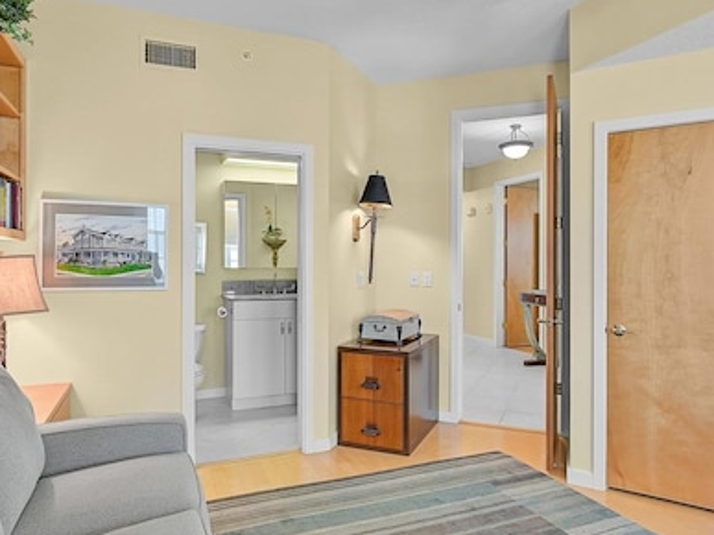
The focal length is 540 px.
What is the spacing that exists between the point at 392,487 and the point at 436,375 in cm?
132

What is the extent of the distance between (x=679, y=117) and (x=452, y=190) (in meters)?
1.69

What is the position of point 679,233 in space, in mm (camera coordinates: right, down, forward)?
(1642, -175, 2726)

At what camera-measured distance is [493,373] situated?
587 cm

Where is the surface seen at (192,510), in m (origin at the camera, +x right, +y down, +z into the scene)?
(-0.51, 0.75, 1.69)

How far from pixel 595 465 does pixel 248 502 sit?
1.87 meters

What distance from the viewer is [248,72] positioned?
3275 millimetres

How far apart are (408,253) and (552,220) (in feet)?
4.61

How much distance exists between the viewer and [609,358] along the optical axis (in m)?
2.94

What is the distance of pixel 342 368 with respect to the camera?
11.8 ft

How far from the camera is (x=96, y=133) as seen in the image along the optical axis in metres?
2.93

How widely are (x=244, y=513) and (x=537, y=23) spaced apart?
3132 millimetres

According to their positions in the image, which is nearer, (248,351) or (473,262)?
(248,351)

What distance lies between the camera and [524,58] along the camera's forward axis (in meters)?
3.73

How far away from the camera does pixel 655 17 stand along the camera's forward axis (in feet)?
8.17

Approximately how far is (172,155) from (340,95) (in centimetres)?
122

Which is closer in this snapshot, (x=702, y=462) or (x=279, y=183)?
(x=702, y=462)

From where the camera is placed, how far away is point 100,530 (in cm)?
158

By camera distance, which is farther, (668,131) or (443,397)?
(443,397)

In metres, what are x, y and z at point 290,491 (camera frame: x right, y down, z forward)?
(-0.35, 1.18, 2.88)

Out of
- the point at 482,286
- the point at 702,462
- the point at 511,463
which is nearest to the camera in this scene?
the point at 702,462

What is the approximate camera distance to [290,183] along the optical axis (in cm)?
522

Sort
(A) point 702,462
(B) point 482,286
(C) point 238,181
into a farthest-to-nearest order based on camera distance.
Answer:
(B) point 482,286 → (C) point 238,181 → (A) point 702,462
